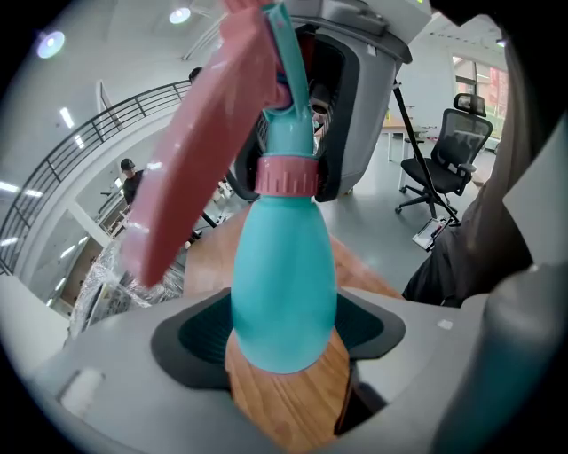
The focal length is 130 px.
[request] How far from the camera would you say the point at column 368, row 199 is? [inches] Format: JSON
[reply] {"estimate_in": 52.2}
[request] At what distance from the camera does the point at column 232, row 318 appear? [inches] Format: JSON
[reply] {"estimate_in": 2.7}
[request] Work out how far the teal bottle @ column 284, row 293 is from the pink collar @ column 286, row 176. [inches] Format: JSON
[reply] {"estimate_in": 2.0}
